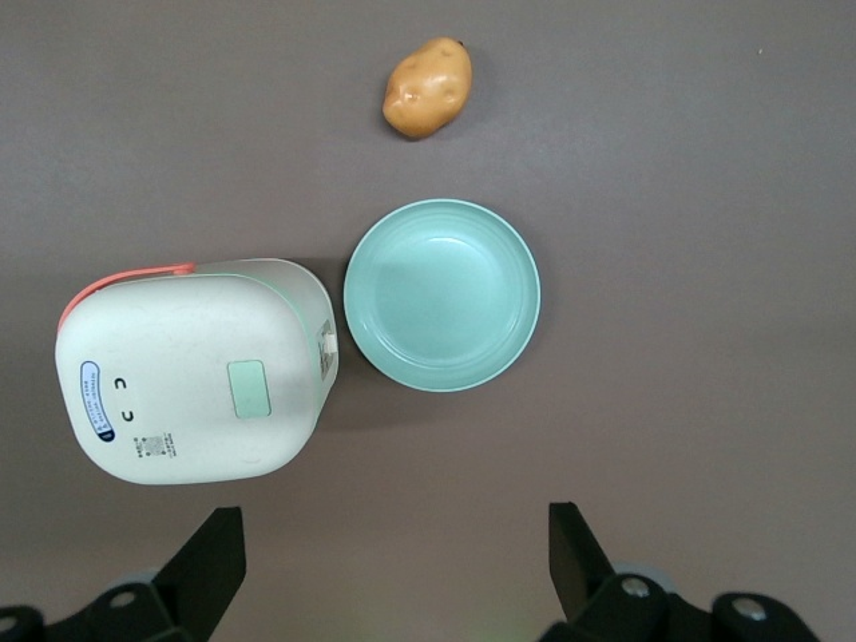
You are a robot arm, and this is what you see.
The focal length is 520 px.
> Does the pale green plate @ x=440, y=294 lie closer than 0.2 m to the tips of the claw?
no
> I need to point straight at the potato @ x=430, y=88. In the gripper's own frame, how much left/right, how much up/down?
0.005 m right and 0.218 m up
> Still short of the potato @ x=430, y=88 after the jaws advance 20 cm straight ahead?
yes
